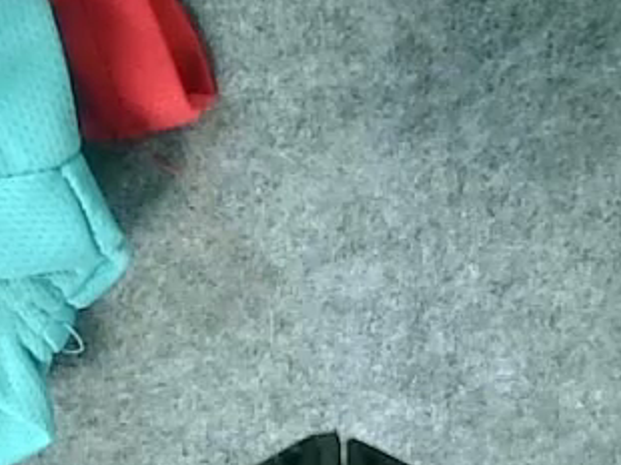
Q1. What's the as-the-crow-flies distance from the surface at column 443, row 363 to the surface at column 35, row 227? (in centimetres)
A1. About 8.7 centimetres apart.

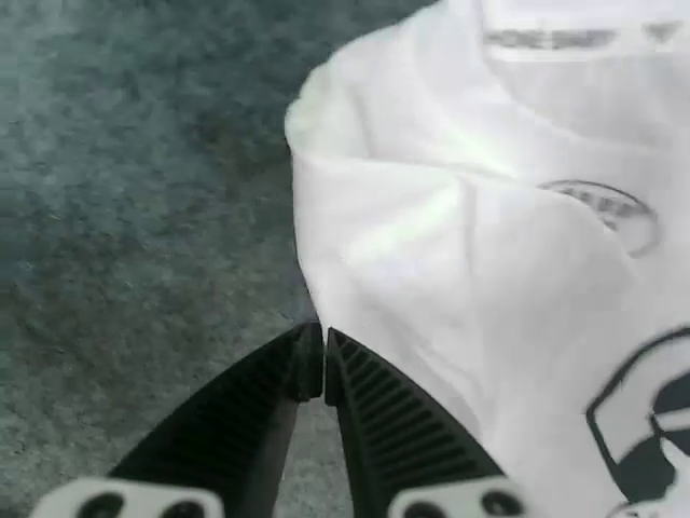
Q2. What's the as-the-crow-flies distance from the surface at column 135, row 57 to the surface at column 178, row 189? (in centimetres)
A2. About 3.8 centimetres apart.

